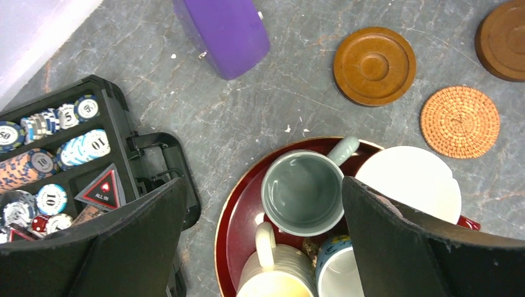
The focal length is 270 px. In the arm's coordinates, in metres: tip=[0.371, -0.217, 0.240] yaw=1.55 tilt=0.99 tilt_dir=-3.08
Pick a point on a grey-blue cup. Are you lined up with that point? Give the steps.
Grey-blue cup: at (303, 177)
Going straight down, the gripper lands at: (283, 178)
Gap right in the image ≈ 0.027 m
Gap up in the image ≈ 0.001 m
Image right, in the arm's axes = (cos(yaw), sin(yaw)) = (cos(1.55), sin(1.55)) = (0.021, 1.000)
Image up, in the arm's axes = (-sin(yaw), cos(yaw)) = (-1.000, 0.021)
Move = gap right * image right + gap up * image up = 0.027 * (0.021, 1.000) + 0.001 * (-1.000, 0.021) = (0.000, 0.027) m
New position = tip + move = (0.371, -0.217) + (0.000, 0.027) = (0.371, -0.190) m
Distance to move = sqrt(0.000^2 + 0.027^2) = 0.027 m
Lined up (within 0.02 m)? 0.027 >= 0.02, so no
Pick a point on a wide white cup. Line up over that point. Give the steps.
Wide white cup: at (278, 270)
Going straight down, the gripper lands at: (283, 178)
Gap right in the image ≈ -0.003 m
Gap up in the image ≈ -0.097 m
Image right, in the arm's axes = (cos(yaw), sin(yaw)) = (cos(1.55), sin(1.55)) = (0.021, 1.000)
Image up, in the arm's axes = (-sin(yaw), cos(yaw)) = (-1.000, 0.021)
Move = gap right * image right + gap up * image up = -0.003 * (0.021, 1.000) + (-0.097) * (-1.000, 0.021) = (0.097, -0.005) m
New position = tip + move = (0.371, -0.217) + (0.097, -0.005) = (0.468, -0.222) m
Distance to move = sqrt(0.097^2 + (-0.005)^2) = 0.097 m
Lined up already (within 0.02 m)? 0.097 >= 0.02, so no
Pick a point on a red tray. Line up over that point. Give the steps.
Red tray: at (243, 216)
Going straight down, the gripper lands at: (283, 178)
Gap right in the image ≈ -0.056 m
Gap up in the image ≈ -0.051 m
Image right, in the arm's axes = (cos(yaw), sin(yaw)) = (cos(1.55), sin(1.55)) = (0.021, 1.000)
Image up, in the arm's axes = (-sin(yaw), cos(yaw)) = (-1.000, 0.021)
Move = gap right * image right + gap up * image up = -0.056 * (0.021, 1.000) + (-0.051) * (-1.000, 0.021) = (0.050, -0.057) m
New position = tip + move = (0.371, -0.217) + (0.050, -0.057) = (0.421, -0.274) m
Distance to move = sqrt(0.050^2 + (-0.057)^2) = 0.076 m
Lined up already (within 0.02 m)? 0.076 >= 0.02, so no
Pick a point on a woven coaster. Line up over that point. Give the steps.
Woven coaster: at (460, 117)
Going straight down, the gripper lands at: (283, 178)
Gap right in the image ≈ 0.235 m
Gap up in the image ≈ 0.080 m
Image right, in the arm's axes = (cos(yaw), sin(yaw)) = (cos(1.55), sin(1.55)) = (0.021, 1.000)
Image up, in the arm's axes = (-sin(yaw), cos(yaw)) = (-1.000, 0.021)
Move = gap right * image right + gap up * image up = 0.235 * (0.021, 1.000) + 0.080 * (-1.000, 0.021) = (-0.075, 0.237) m
New position = tip + move = (0.371, -0.217) + (-0.075, 0.237) = (0.296, 0.020) m
Distance to move = sqrt((-0.075)^2 + 0.237^2) = 0.249 m
Lined up already (within 0.02 m)? 0.249 >= 0.02, so no
